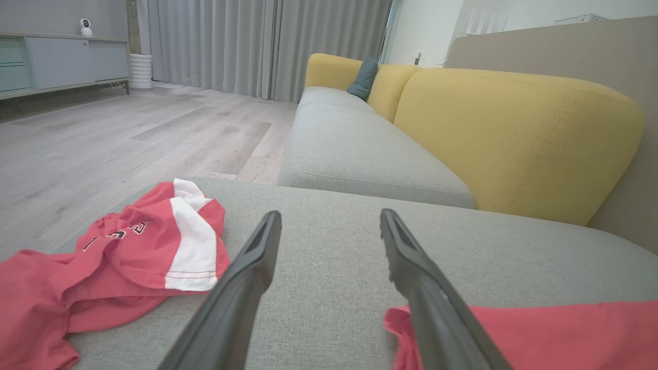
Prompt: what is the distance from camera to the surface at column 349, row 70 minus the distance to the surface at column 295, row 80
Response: -0.94 m.

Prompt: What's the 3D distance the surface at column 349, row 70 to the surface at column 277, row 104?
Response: 1.14 m.

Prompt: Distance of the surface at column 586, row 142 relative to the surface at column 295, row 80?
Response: 3.51 m.

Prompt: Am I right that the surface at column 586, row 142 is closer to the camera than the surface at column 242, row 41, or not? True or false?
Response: True.

